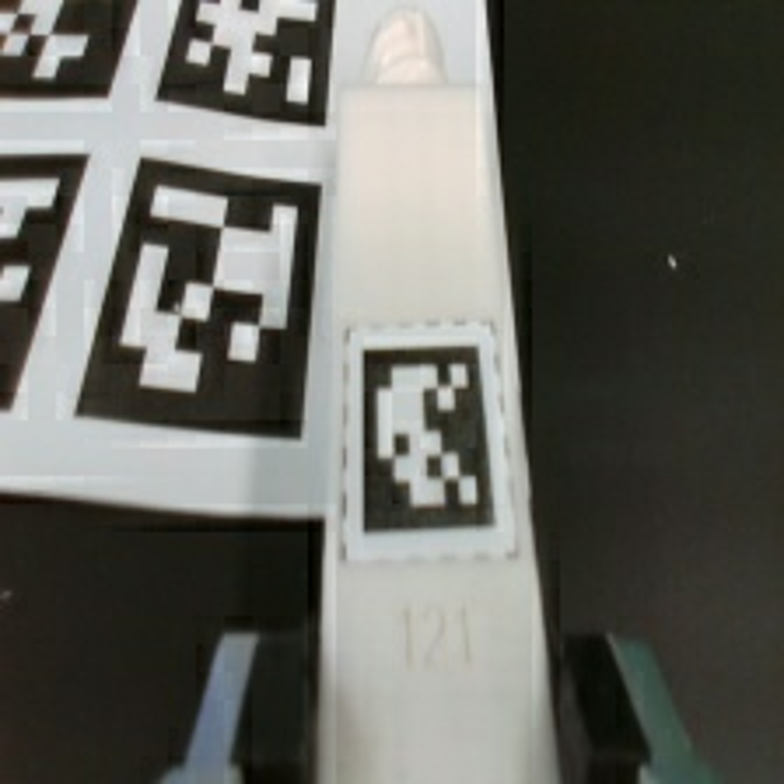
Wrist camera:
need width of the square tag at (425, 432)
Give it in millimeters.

About 23 millimeters

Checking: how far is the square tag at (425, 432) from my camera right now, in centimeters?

About 8.6 centimeters

